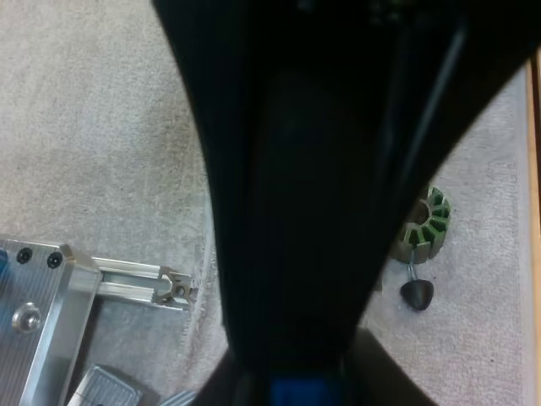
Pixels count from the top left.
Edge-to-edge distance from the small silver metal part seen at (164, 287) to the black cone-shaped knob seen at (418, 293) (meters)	0.134
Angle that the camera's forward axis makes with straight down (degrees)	25
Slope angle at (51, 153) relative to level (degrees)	0
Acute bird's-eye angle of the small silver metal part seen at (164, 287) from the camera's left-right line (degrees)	10
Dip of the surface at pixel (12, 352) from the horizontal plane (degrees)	1
